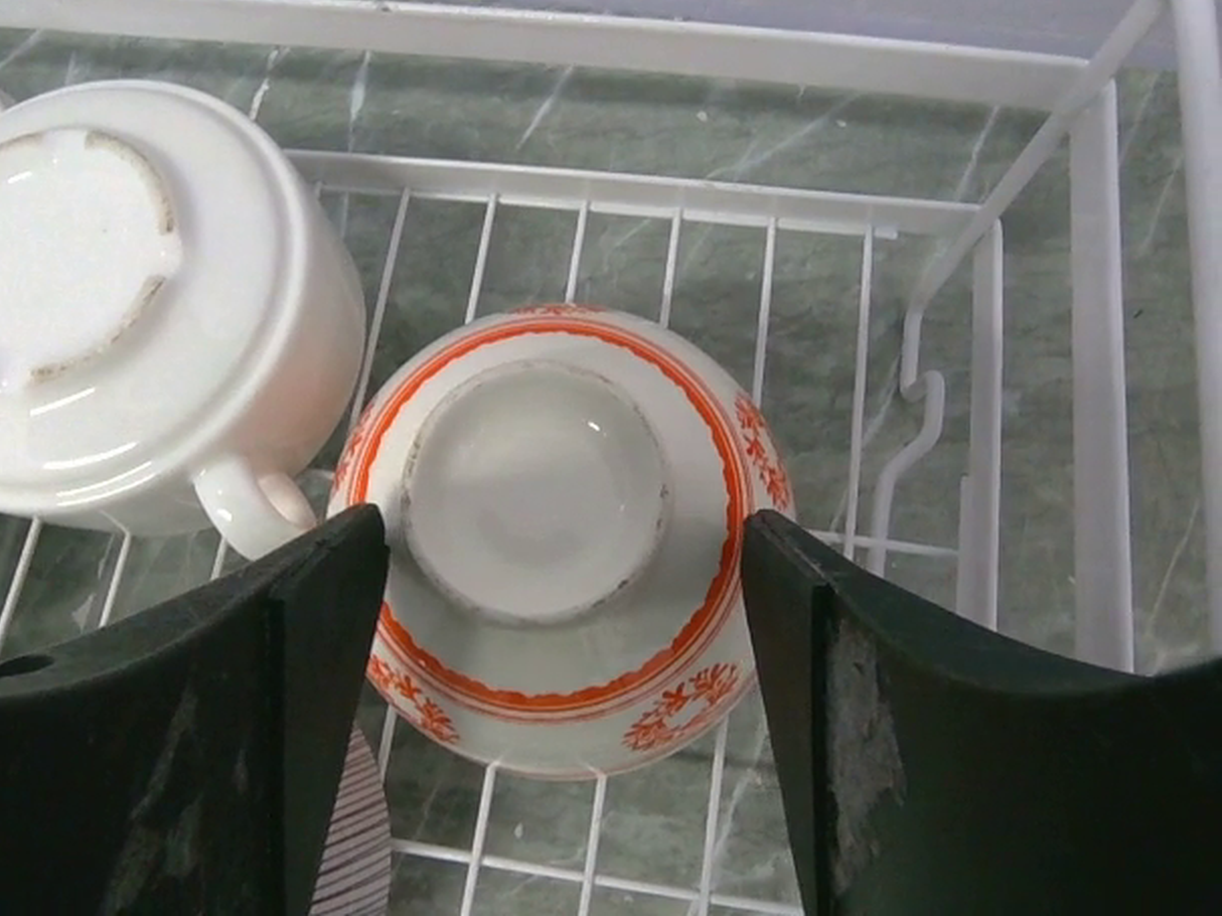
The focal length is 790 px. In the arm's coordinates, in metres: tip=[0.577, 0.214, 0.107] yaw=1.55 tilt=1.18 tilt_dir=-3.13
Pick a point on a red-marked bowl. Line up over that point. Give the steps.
Red-marked bowl: pixel (538, 484)
Where the gripper would land: (576, 516)
Gap right in the image ≈ -0.005 m
Gap up in the image ≈ 0.004 m
Image right, in the arm's axes = (cos(yaw), sin(yaw)) = (cos(1.55), sin(1.55)) = (0.021, 1.000)
Image up, in the arm's axes = (-sin(yaw), cos(yaw)) = (-1.000, 0.021)
Move = gap right * image right + gap up * image up = -0.005 * (0.021, 1.000) + 0.004 * (-1.000, 0.021) = (-0.004, -0.005) m
Goal = tip + move = (0.577, 0.214) + (-0.004, -0.005) = (0.573, 0.209) m
Distance to move = sqrt((-0.004)^2 + (-0.005)^2) = 0.006 m
Lined up before the move (within 0.02 m)? 0.006 < 0.02, so yes
